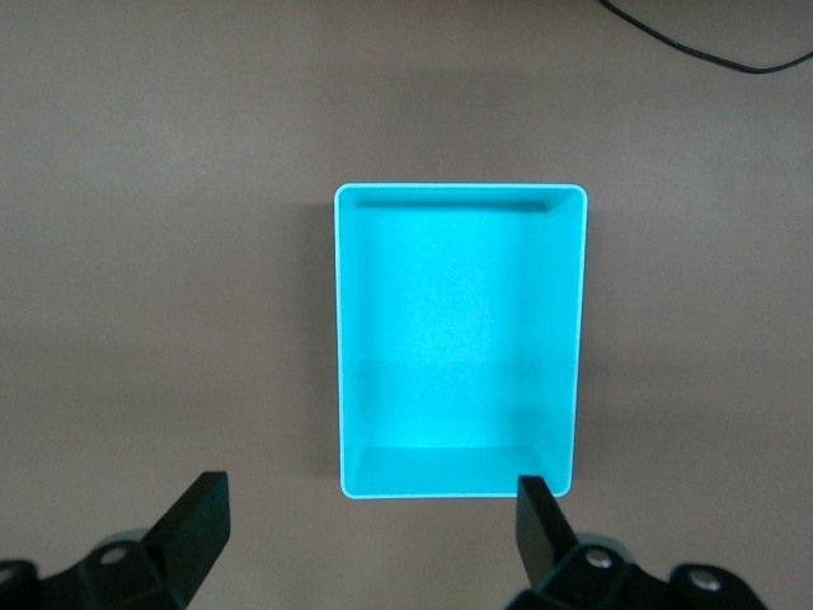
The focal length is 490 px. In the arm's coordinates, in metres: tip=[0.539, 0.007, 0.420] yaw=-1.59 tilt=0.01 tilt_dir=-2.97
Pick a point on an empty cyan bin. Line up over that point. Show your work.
Empty cyan bin: pixel (457, 331)
Spot straight below the gripper: (396, 313)
Offset right in the picture ≈ 0.072 m
Offset up in the picture ≈ -0.023 m
Picture right, in the arm's axes = (cos(yaw), sin(yaw)) = (cos(-1.59), sin(-1.59)) = (-0.019, -1.000)
Picture up, in the arm's axes = (-sin(yaw), cos(yaw)) = (1.000, -0.019)
Move = offset right * picture right + offset up * picture up = 0.072 * (-0.019, -1.000) + (-0.023) * (1.000, -0.019) = (-0.024, -0.072) m
Goal = tip + move = (0.539, 0.007) + (-0.024, -0.072) = (0.515, -0.065) m
Length of the move = sqrt((-0.024)^2 + (-0.072)^2) = 0.076 m
Lined up already (within 0.02 m)? 0.076 >= 0.02, so no
